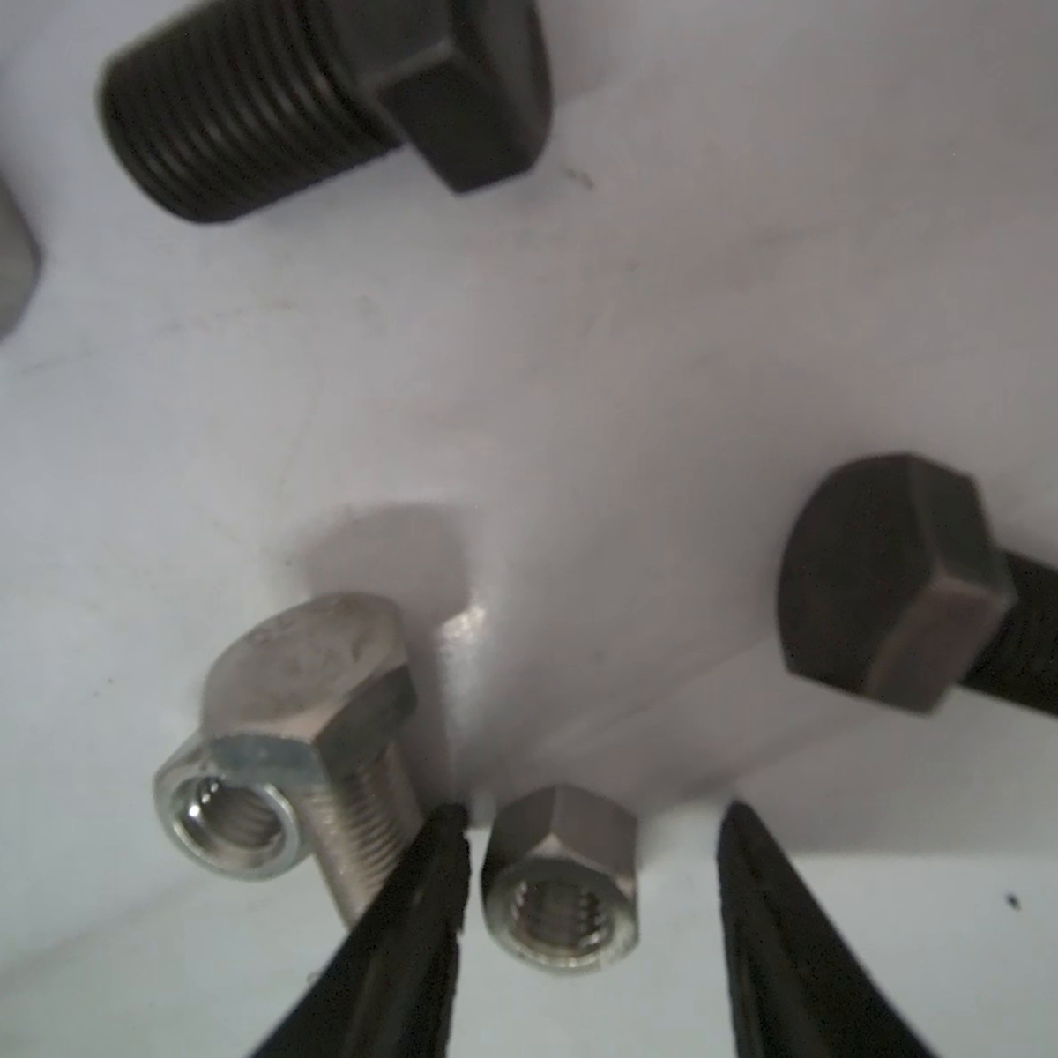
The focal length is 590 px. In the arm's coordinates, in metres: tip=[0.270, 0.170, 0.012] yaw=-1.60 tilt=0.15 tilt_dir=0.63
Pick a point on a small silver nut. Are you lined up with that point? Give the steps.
Small silver nut: at (558, 881)
Going straight down, the gripper lands at: (593, 846)
Gap right in the picture ≈ -0.004 m
Gap up in the picture ≈ 0.004 m
Picture right, in the arm's axes = (cos(yaw), sin(yaw)) = (cos(-1.60), sin(-1.60)) = (-0.029, -1.000)
Picture up, in the arm's axes = (-sin(yaw), cos(yaw)) = (1.000, -0.029)
Move = gap right × picture right + gap up × picture up = -0.004 × (-0.029, -1.000) + 0.004 × (1.000, -0.029) = (0.004, 0.004) m
Goal = tip + move = (0.270, 0.170) + (0.004, 0.004) = (0.274, 0.174) m
Length of the move = √(0.004² + 0.004²) = 0.006 m
Lined up (within 0.02 m)? 0.006 < 0.02, so yes
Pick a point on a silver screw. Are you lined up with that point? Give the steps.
Silver screw: at (322, 733)
Going straight down, the gripper lands at: (593, 846)
Gap right in the picture ≈ -0.029 m
Gap up in the picture ≈ 0.035 m
Picture right, in the arm's axes = (cos(yaw), sin(yaw)) = (cos(-1.60), sin(-1.60)) = (-0.029, -1.000)
Picture up, in the arm's axes = (-sin(yaw), cos(yaw)) = (1.000, -0.029)
Move = gap right × picture right + gap up × picture up = -0.029 × (-0.029, -1.000) + 0.035 × (1.000, -0.029) = (0.036, 0.028) m
Goal = tip + move = (0.270, 0.170) + (0.036, 0.028) = (0.306, 0.198) m
Length of the move = √(0.036² + 0.028²) = 0.046 m
Lined up (within 0.02 m)? 0.046 ≥ 0.02, so no
